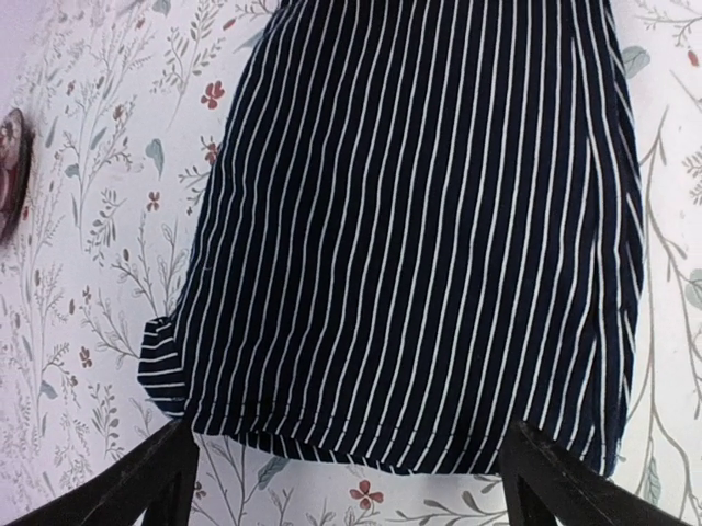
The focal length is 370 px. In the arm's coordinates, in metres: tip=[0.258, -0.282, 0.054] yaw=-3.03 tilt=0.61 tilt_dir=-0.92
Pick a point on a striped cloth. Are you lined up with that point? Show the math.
Striped cloth: pixel (412, 282)
Spot straight below the gripper: (388, 400)
Error right in the image ≈ 0.008 m
Error up in the image ≈ 0.045 m
Image right, in the arm's axes = (cos(yaw), sin(yaw)) = (cos(-3.03), sin(-3.03)) = (-0.994, -0.111)
Image up, in the arm's axes = (-sin(yaw), cos(yaw)) = (0.111, -0.994)
Move = error right × image right + error up × image up = 0.008 × (-0.994, -0.111) + 0.045 × (0.111, -0.994) = (-0.003, -0.046) m
Goal = tip + move = (0.258, -0.282) + (-0.003, -0.046) = (0.255, -0.328) m
Length of the move = √((-0.003)² + (-0.046)²) = 0.046 m
Lined up (within 0.02 m)? 0.046 ≥ 0.02, so no
